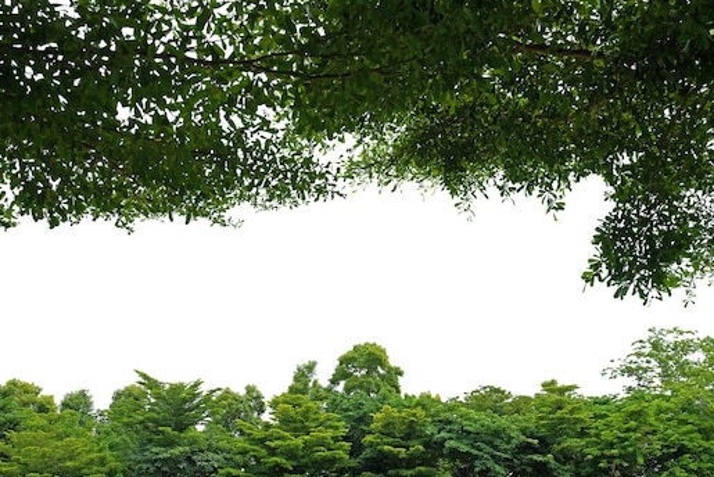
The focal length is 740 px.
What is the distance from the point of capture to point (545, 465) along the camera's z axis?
20.4m

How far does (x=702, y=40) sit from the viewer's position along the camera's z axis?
3.46m

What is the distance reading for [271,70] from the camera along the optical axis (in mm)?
3771

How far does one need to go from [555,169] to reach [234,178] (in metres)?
2.93

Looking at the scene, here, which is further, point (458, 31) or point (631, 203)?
point (631, 203)

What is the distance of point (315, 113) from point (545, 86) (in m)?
2.39

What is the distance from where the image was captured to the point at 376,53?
3397 millimetres

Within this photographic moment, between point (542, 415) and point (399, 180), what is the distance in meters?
14.7

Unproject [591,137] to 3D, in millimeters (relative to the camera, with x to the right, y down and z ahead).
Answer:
(1889, -811, 5994)

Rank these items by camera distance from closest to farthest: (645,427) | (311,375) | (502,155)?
(502,155)
(645,427)
(311,375)

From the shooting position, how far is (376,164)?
8.25 metres

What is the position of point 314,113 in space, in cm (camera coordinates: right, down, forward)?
(-23, -66, 389)

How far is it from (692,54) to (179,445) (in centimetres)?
1862

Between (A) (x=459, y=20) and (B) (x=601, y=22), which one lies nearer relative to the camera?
(A) (x=459, y=20)

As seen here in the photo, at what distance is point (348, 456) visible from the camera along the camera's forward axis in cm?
2034

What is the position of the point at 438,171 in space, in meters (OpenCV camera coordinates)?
(0.80, -0.66, 7.28)

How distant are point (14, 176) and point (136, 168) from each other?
1151mm

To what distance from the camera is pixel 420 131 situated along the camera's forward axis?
283 inches

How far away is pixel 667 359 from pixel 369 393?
11347mm

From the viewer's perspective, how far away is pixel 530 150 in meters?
5.54

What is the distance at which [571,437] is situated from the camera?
66.6 feet

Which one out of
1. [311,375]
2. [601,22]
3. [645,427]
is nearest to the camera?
[601,22]

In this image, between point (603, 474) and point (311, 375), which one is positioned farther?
point (311, 375)
